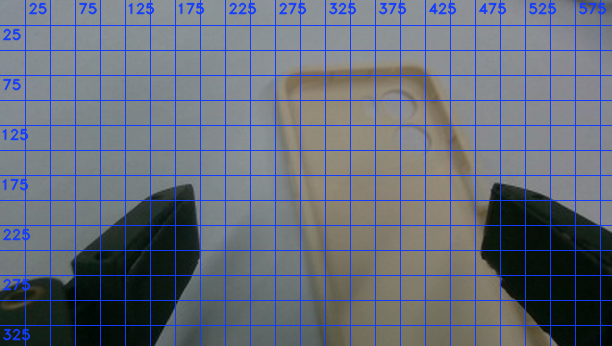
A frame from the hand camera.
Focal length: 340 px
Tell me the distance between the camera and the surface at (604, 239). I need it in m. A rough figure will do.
Relative to the camera, the surface at (604, 239) sits at a depth of 0.07 meters.
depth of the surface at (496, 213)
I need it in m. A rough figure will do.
The z-distance from the camera to the surface at (496, 213) is 0.09 meters.
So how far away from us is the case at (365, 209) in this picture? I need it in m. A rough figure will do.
The camera sees the case at (365, 209) at a depth of 0.14 meters.
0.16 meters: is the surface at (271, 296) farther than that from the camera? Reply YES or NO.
NO
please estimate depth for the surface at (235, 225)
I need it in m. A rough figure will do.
The estimated depth of the surface at (235, 225) from the camera is 0.13 meters.
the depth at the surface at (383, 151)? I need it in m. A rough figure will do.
From the lens, the surface at (383, 151) is about 0.16 meters away.
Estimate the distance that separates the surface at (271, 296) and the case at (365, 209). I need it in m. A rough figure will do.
Going straight from the surface at (271, 296) to the case at (365, 209) covers 0.05 meters.
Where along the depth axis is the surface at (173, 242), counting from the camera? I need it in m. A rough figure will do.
From the look of it, the surface at (173, 242) is 0.08 meters from the camera.
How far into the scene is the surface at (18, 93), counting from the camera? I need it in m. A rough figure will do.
Looking through the camera, the surface at (18, 93) is about 0.14 meters away.
